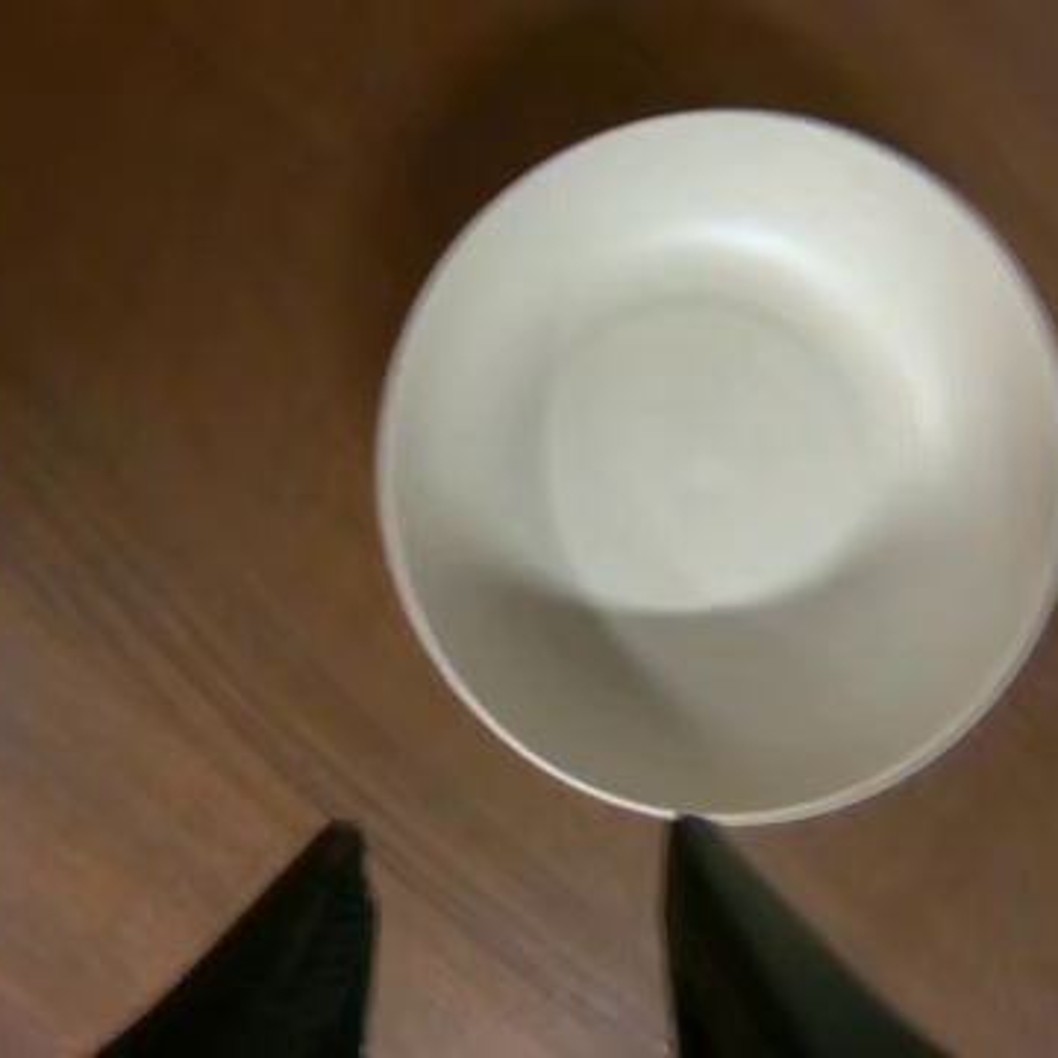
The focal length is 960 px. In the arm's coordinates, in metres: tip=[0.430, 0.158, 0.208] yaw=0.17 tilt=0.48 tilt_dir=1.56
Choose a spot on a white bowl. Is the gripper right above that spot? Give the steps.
White bowl: at (730, 424)
Spot straight below the gripper: (462, 656)
Gap right in the picture: about 0.090 m
Gap up in the picture: about 0.073 m
Picture right, in the arm's axes = (cos(yaw), sin(yaw)) = (cos(0.17), sin(0.17)) = (0.986, 0.169)
Picture up, in the arm's axes = (-sin(yaw), cos(yaw)) = (-0.169, 0.986)
Move = gap right * picture right + gap up * picture up = 0.090 * (0.986, 0.169) + 0.073 * (-0.169, 0.986) = (0.076, 0.087) m
New position = tip + move = (0.430, 0.158) + (0.076, 0.087) = (0.506, 0.245) m
Length of the move = sqrt(0.076^2 + 0.087^2) = 0.116 m
Lined up (within 0.02 m)? 0.116 >= 0.02, so no
